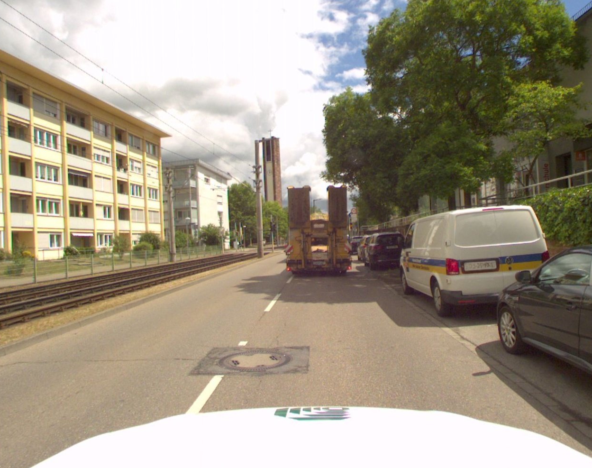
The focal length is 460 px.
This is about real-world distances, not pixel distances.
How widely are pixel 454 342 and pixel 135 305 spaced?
7.50m

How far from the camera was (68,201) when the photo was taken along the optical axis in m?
38.3

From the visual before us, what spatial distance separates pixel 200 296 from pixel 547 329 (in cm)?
970

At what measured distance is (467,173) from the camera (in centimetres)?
1162

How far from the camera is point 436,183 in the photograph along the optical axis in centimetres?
1203

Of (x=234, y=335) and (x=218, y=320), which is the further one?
(x=218, y=320)

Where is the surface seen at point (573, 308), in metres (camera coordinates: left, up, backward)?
(-2.54, -0.68, -4.15)

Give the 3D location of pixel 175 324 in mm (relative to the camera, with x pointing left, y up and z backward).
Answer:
(2235, -1648, -8532)

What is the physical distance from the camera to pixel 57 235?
3725cm

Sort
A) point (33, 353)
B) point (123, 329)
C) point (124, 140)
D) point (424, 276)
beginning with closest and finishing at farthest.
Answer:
point (33, 353) → point (123, 329) → point (424, 276) → point (124, 140)

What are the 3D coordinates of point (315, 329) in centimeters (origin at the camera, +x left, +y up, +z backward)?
(-33, -157, -768)

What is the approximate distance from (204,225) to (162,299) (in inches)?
2382

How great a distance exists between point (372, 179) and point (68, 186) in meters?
32.2

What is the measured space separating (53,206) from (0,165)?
5.83 metres

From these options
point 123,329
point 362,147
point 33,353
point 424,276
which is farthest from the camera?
point 362,147

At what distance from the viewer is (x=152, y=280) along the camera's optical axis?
2211 cm

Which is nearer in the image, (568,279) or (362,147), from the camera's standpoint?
(568,279)

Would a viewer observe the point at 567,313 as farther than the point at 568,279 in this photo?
No

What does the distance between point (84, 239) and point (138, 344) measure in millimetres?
38752

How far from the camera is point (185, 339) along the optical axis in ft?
23.1

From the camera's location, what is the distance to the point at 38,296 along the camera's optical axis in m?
16.0

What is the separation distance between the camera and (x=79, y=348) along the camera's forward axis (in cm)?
670

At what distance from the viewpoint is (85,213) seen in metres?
45.9
